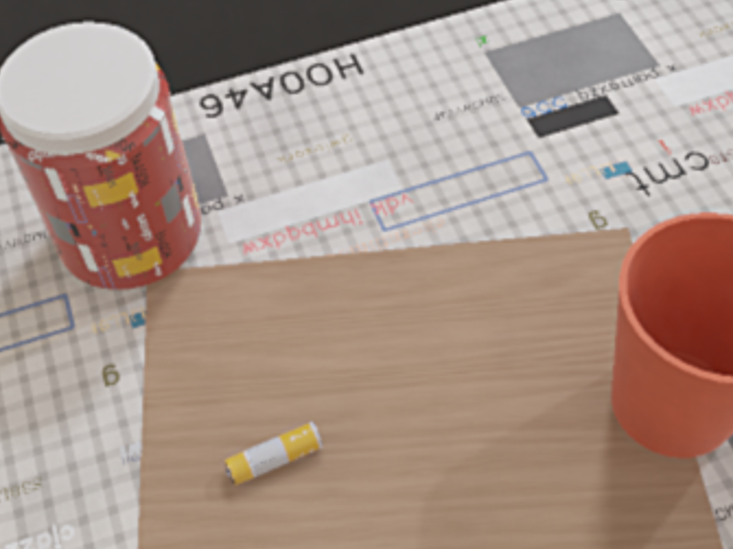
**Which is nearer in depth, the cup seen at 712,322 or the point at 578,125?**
Closer: the cup seen at 712,322

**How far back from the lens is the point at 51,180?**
0.515 m, roughly.

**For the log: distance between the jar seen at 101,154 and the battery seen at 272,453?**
approx 0.175 m

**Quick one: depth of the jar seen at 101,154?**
Approximately 0.505 m.

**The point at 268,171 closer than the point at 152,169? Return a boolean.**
false

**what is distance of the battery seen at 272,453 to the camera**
0.524 m from the camera.

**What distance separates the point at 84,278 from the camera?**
0.594 m, roughly.

